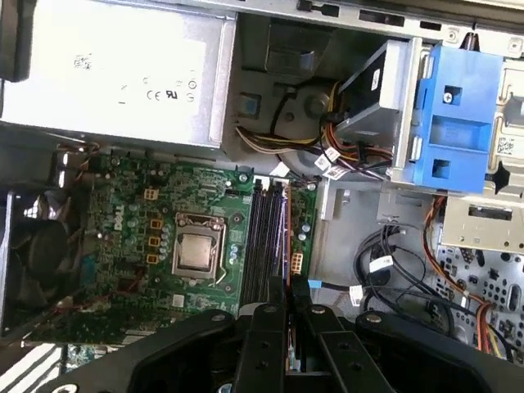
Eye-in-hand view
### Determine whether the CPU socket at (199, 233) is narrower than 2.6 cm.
nope

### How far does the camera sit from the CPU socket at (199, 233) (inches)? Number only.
13.3

